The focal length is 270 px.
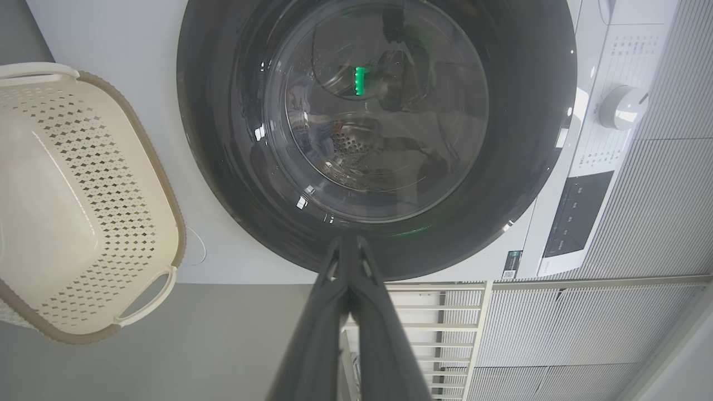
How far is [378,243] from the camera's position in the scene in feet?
1.33

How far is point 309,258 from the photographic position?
1.338 ft
